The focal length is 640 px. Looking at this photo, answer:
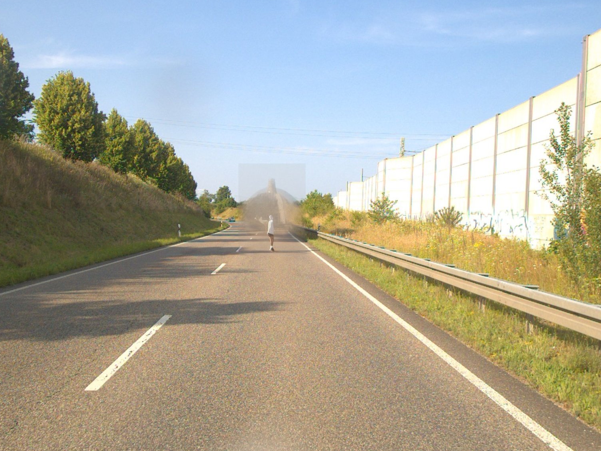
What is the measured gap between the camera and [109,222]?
3895cm

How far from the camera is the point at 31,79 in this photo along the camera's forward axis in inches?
1386

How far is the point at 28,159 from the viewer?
117ft

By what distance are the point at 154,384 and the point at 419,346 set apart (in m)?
3.43

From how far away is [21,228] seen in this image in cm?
2452

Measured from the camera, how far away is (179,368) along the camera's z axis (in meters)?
6.48

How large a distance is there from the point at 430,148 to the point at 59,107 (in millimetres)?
28836

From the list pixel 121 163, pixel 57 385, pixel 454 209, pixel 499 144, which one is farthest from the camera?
pixel 121 163

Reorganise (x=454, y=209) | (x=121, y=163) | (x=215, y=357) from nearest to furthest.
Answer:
(x=215, y=357) → (x=454, y=209) → (x=121, y=163)

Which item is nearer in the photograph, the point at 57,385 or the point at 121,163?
the point at 57,385

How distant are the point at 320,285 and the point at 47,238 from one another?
15.0 metres

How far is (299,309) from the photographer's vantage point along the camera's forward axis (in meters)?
10.8

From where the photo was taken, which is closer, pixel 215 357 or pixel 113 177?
pixel 215 357

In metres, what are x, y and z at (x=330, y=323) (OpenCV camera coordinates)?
(0.44, 1.36, 9.35)

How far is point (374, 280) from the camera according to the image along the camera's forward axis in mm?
16074

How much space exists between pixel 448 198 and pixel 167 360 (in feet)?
130

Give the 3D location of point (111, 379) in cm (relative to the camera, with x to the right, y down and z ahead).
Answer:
(-179, 139, 607)

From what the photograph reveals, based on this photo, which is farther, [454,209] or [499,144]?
[454,209]

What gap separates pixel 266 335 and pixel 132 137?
6104 cm

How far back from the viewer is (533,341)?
7.74 m

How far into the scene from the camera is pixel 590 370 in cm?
650

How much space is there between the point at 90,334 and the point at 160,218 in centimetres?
5247

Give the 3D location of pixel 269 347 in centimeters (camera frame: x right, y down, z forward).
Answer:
(-37, 138, 771)
